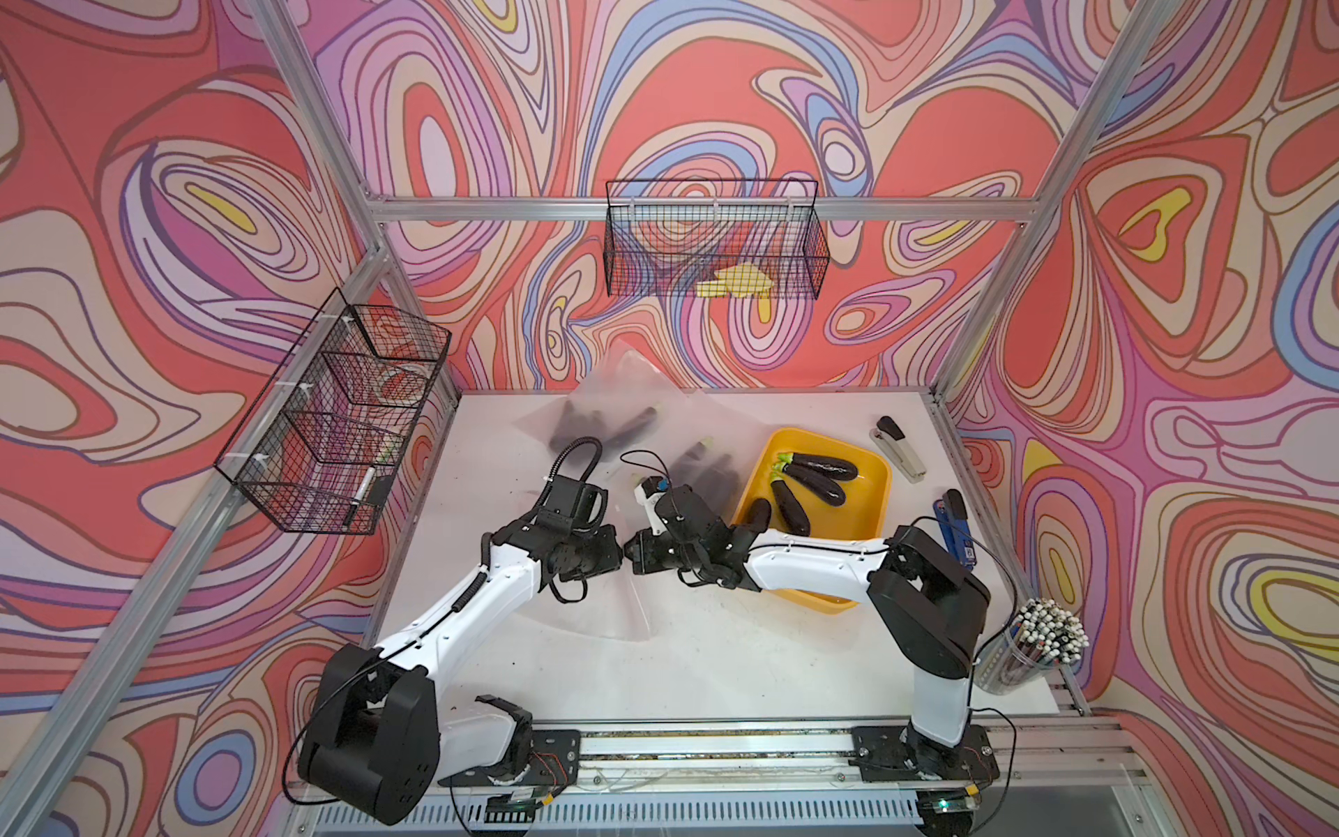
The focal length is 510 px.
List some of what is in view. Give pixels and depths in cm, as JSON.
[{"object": "grey black stapler", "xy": [885, 435], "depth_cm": 110.2}]
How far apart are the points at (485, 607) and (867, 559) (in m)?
0.388
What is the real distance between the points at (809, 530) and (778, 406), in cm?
35.4
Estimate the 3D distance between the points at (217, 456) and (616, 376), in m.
0.743
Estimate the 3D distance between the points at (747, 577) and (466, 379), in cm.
89.4
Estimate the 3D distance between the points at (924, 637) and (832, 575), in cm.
10.2
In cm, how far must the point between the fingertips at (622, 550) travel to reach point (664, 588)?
12.1
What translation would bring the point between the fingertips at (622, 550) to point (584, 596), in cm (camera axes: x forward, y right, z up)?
-14.2, -4.0, -3.4
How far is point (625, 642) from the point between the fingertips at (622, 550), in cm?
15.4
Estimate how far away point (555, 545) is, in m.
0.603
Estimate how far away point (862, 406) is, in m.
1.213
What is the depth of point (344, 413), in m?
0.818
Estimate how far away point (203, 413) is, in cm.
60.4
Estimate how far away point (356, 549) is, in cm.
90.3
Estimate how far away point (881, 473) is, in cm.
100.9
